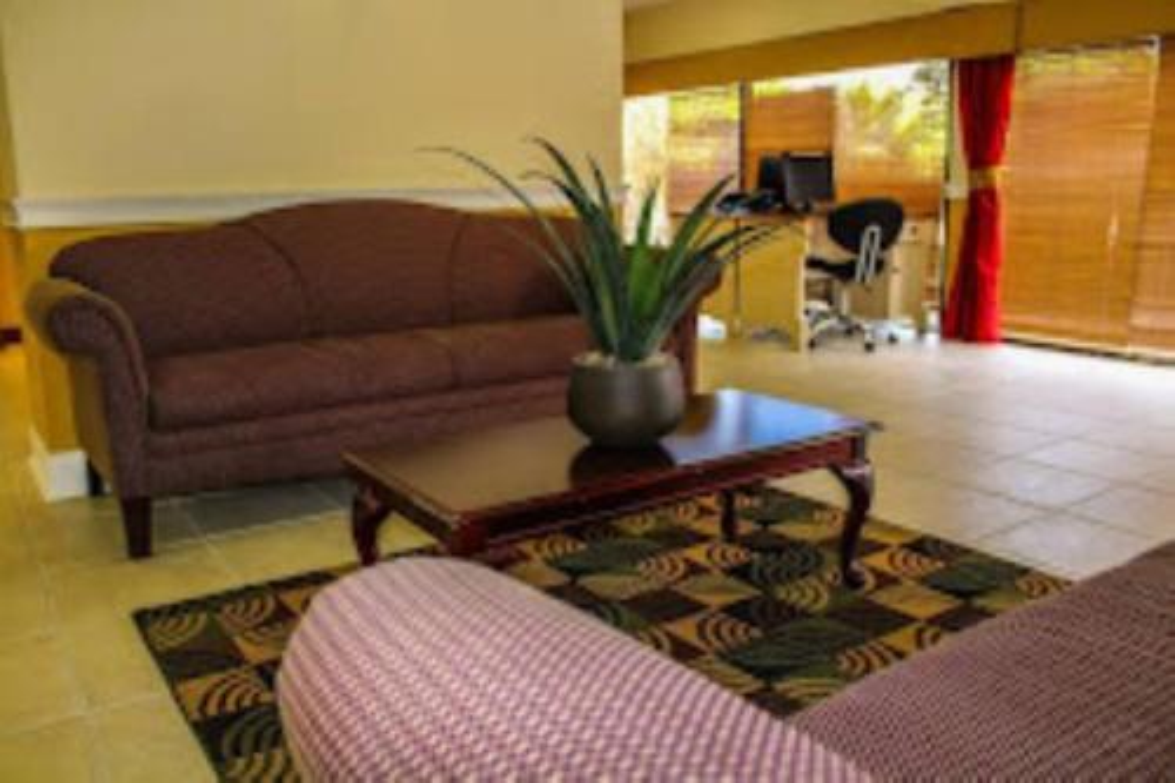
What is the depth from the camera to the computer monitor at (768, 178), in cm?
719.1
